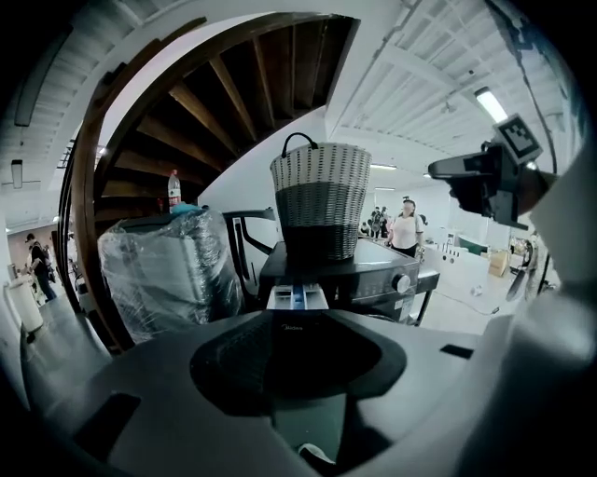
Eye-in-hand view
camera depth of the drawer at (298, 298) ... 40.3cm
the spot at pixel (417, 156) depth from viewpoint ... 266.2cm
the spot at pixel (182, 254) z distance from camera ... 46.5cm
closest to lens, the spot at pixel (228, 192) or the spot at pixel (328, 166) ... the spot at pixel (328, 166)
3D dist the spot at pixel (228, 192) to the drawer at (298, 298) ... 182.2cm
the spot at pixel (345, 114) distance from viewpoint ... 150.7cm
